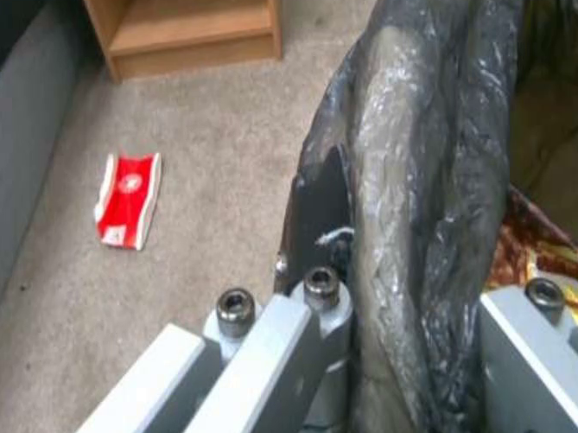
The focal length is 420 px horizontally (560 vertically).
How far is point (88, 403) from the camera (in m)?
0.560
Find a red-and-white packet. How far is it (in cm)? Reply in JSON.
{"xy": [125, 206], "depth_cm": 73.2}
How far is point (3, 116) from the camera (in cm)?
69.2
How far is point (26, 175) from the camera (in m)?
0.749
